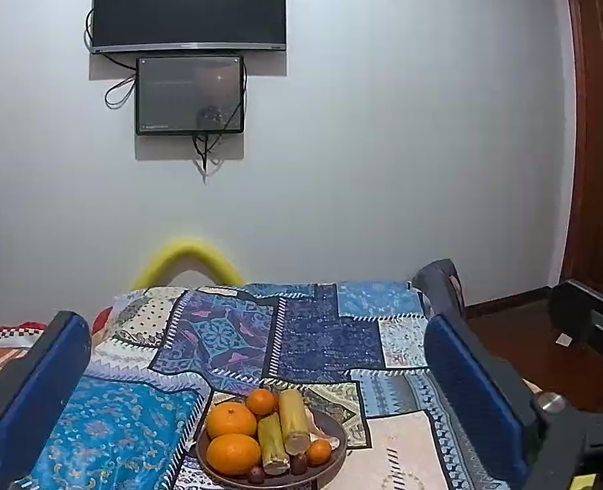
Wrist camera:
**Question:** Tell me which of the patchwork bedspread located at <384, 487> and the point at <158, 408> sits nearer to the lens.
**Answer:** The patchwork bedspread located at <384, 487>.

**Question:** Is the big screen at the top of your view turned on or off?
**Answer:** Turned off

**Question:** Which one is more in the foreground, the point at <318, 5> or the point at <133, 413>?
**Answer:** The point at <133, 413>.

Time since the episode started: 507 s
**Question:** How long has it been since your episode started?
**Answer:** It has been 507 seconds since the episode started.

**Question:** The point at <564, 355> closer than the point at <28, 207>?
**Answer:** No.

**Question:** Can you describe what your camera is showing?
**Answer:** A brown plate of oranges and other produce sits on a patchwork cloth between two blue-padded gripper fingers, with dark screens mounted on a pale wall behind.

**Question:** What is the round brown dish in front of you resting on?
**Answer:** A patchwork cloth

